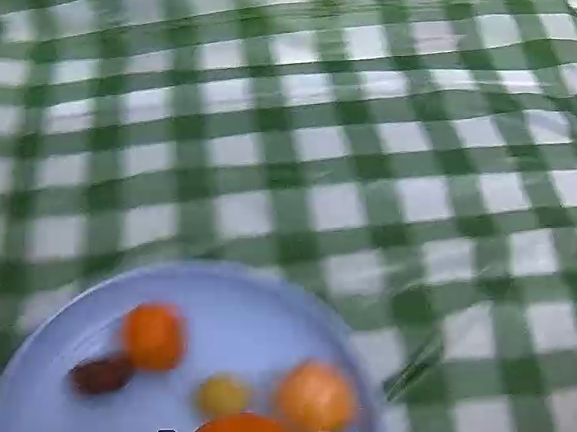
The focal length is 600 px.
Since the green-checked cloth @ (383, 39) won't move, the orange @ (152, 328) must go to the right in the image to meet it.
Which way the green-checked cloth @ (383, 39) moves to reach the dark date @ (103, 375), left or right in the image: left.
The way the orange @ (152, 328) must go, vertically in the frame, to land at the green-checked cloth @ (383, 39) is up.
the depth move for the green-checked cloth @ (383, 39) to reach the dark date, relative to the camera, is closer
the green-checked cloth @ (383, 39) is the destination; in depth from the camera, the orange @ (152, 328) goes farther
The answer for where the dark date is vertically in the image relative to the green-checked cloth @ (383, 39) is down.
